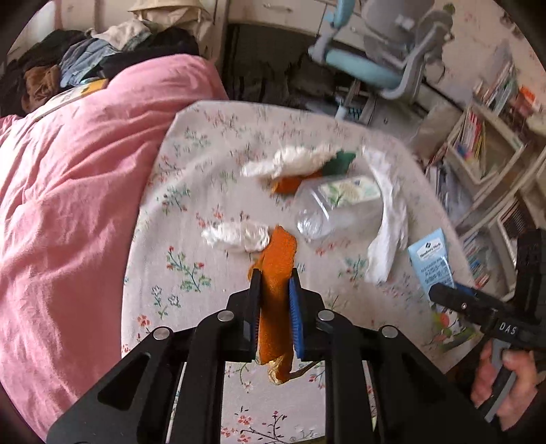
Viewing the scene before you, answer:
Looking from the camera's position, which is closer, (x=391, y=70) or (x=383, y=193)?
(x=383, y=193)

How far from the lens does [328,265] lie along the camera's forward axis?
8.26 inches

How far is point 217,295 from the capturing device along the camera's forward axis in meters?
0.169

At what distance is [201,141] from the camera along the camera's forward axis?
0.904 feet

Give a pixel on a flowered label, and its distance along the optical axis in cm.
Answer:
(334, 204), 18.4 cm

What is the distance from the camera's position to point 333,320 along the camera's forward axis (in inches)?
2.92

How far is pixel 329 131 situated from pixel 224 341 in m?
0.388

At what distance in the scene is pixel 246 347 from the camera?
6.4 centimetres

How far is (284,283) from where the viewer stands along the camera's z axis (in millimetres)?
112

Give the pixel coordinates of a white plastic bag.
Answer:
[386,218]

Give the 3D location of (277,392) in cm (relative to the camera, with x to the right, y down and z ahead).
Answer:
(0.5, 13.7, 12.9)

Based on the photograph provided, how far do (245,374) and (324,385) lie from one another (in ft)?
0.227

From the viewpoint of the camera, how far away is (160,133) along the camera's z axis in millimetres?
259

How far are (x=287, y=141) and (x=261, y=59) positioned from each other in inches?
50.55

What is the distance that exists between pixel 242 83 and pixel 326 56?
628 millimetres

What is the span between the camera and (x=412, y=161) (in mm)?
390

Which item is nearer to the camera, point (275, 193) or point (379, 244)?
point (379, 244)

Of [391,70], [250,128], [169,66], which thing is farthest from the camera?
[391,70]

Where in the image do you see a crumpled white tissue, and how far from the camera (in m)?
(235, 235), 0.188 m

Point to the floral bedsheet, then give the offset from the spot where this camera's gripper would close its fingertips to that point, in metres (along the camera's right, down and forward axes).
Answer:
(191, 191), offset (-0.089, -0.070, 0.092)

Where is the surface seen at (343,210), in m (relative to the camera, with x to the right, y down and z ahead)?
(0.067, -0.011, 0.186)
